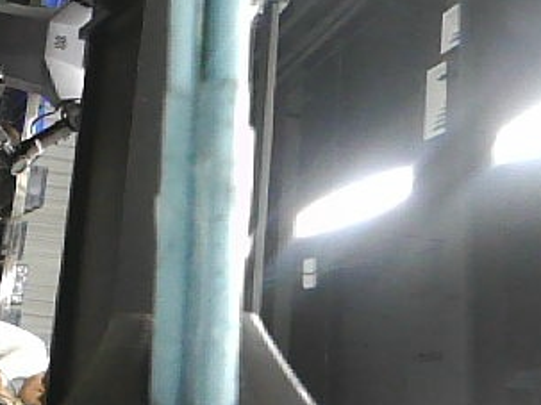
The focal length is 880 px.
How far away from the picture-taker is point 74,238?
1.998 meters

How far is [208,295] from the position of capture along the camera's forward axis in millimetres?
91

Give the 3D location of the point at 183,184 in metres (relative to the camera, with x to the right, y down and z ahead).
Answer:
(-0.009, -0.002, 0.089)

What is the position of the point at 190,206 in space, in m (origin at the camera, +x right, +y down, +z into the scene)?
(-0.008, 0.000, 0.089)

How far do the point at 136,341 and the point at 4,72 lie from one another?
109.22 inches

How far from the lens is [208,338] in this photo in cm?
10.6

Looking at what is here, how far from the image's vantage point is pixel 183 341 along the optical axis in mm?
101

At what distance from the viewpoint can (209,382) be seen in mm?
98

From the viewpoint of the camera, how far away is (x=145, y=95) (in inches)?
58.78

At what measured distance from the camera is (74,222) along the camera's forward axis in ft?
6.632

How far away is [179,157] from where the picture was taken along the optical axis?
89mm

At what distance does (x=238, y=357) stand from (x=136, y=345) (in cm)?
1.2

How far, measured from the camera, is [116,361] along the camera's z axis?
0.329ft

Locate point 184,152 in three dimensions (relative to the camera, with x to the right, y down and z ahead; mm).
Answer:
(-9, -5, 89)
